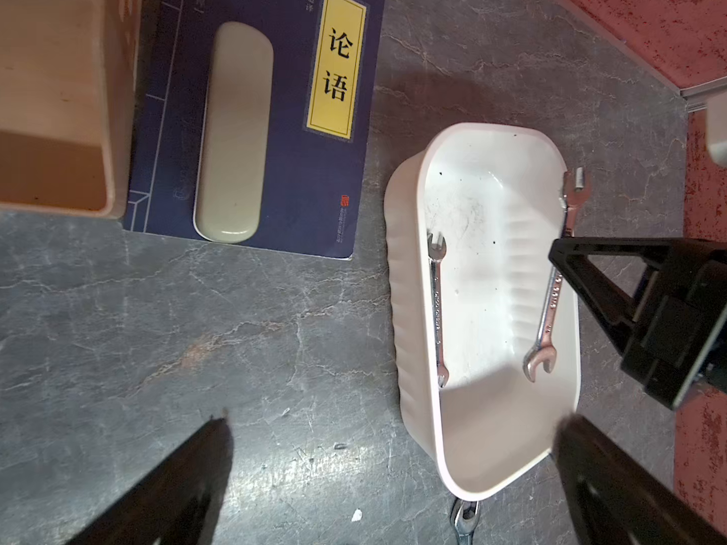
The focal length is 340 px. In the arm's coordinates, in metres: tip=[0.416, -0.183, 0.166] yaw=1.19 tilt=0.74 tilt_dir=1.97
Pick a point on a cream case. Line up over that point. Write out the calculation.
Cream case: pixel (233, 129)
Spot straight below the gripper: (268, 328)
Error right in the picture ≈ -0.029 m
Error up in the picture ≈ 0.105 m
Picture right, in the arm's axes = (cos(yaw), sin(yaw)) = (cos(1.19), sin(1.19)) = (0.372, 0.928)
Picture up, in the arm's axes = (-sin(yaw), cos(yaw)) = (-0.928, 0.372)
Move = error right × picture right + error up × picture up = -0.029 × (0.372, 0.928) + 0.105 × (-0.928, 0.372) = (-0.108, 0.012) m
Target = tip + move = (0.416, -0.183) + (-0.108, 0.012) = (0.308, -0.171) m
Length of the move = √((-0.108)² + 0.012²) = 0.109 m
Lined up before moving (within 0.02 m)? 0.109 ≥ 0.02, so no
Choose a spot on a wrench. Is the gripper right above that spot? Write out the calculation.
Wrench: pixel (551, 302)
Spot straight below the gripper: (268, 328)
Error right in the picture ≈ 0.198 m
Error up in the picture ≈ 0.008 m
Picture right, in the arm's axes = (cos(yaw), sin(yaw)) = (cos(1.19), sin(1.19)) = (0.372, 0.928)
Picture up, in the arm's axes = (-sin(yaw), cos(yaw)) = (-0.928, 0.372)
Move = error right × picture right + error up × picture up = 0.198 × (0.372, 0.928) + 0.008 × (-0.928, 0.372) = (0.066, 0.187) m
Target = tip + move = (0.416, -0.183) + (0.066, 0.187) = (0.482, 0.004) m
Length of the move = √(0.066² + 0.187²) = 0.198 m
Lined up (within 0.02 m)? 0.198 ≥ 0.02, so no
